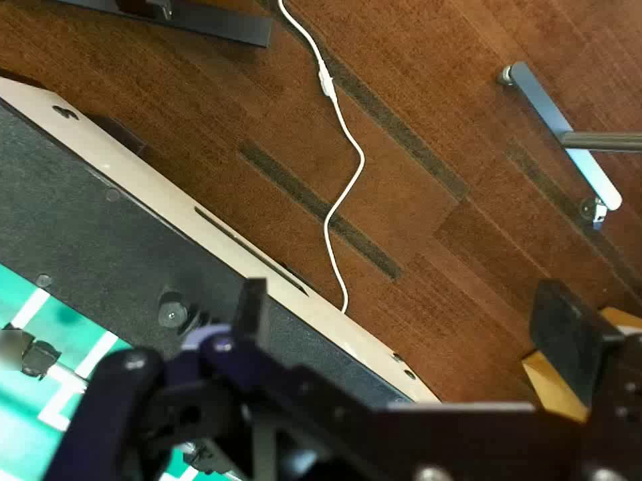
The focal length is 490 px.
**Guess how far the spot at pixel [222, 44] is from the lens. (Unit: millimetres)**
~1319 millimetres

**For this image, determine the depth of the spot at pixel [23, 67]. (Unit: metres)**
~1.201 metres

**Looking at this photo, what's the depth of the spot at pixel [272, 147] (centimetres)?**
~141.6 centimetres

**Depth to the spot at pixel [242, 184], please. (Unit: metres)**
~1.411 metres

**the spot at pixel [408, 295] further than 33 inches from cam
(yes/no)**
yes

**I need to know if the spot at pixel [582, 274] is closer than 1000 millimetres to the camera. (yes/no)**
no

